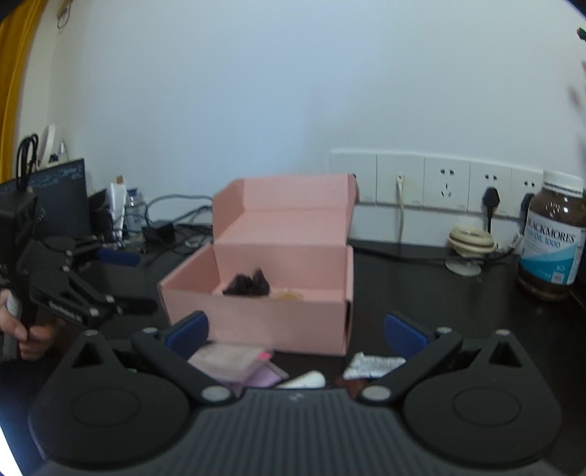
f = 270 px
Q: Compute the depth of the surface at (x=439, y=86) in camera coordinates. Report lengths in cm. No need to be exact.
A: 36 centimeters
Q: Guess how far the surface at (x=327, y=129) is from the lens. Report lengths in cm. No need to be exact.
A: 47 centimeters
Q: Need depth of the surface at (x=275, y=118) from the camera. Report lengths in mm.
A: 498 millimeters
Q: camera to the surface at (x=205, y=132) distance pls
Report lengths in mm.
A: 566 millimeters
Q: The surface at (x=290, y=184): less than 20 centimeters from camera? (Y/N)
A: N
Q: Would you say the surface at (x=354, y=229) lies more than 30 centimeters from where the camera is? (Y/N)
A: Y
